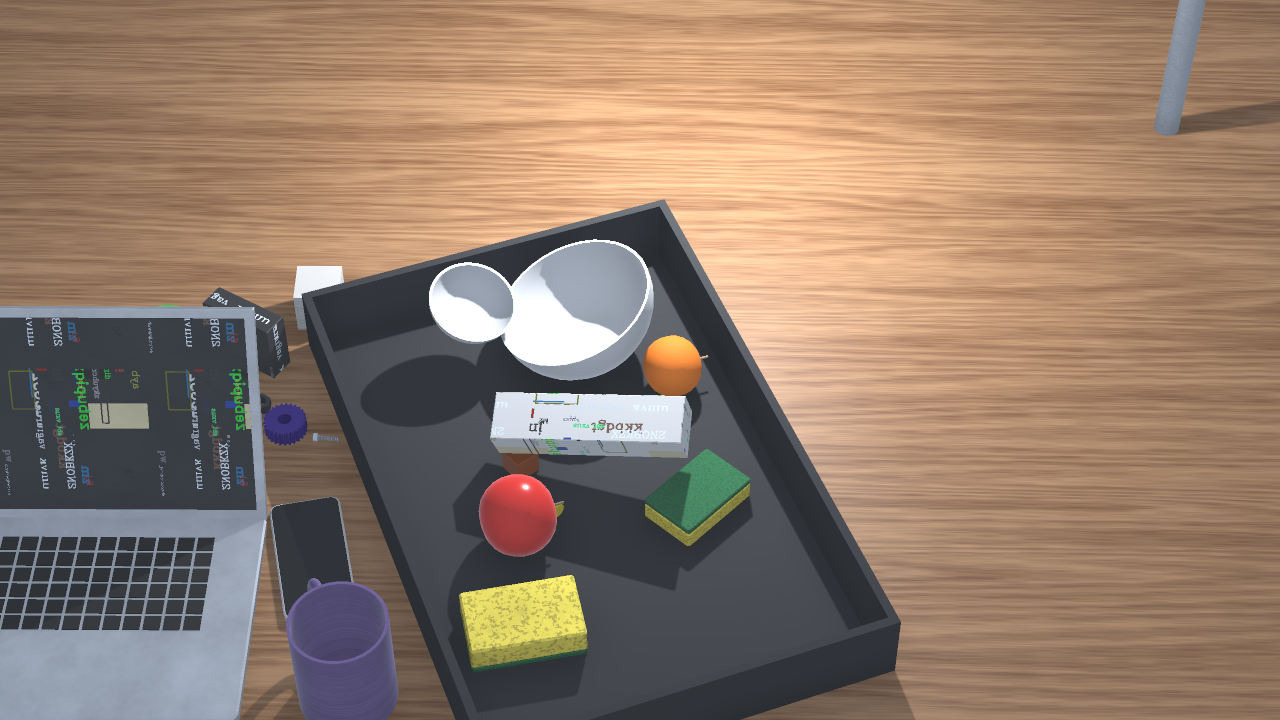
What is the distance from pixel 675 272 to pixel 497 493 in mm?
399

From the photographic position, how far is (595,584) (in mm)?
2320

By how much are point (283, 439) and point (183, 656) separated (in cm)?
27.8

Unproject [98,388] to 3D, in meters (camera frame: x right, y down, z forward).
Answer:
(-0.518, 0.027, 2.314)

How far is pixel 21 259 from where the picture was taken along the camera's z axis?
8.628 ft

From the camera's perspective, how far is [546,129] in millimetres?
2772

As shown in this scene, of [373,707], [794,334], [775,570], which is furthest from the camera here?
[794,334]

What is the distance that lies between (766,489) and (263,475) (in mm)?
494

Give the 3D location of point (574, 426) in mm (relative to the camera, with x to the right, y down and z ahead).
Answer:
(-64, 65, 2354)

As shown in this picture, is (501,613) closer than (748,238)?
Yes

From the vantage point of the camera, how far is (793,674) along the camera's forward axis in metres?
2.20

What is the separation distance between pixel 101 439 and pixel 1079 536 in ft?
3.13

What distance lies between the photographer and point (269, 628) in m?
2.29

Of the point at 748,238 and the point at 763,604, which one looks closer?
the point at 763,604

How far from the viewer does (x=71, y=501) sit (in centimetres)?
236.0

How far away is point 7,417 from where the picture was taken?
7.631 ft

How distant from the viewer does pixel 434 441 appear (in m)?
2.44
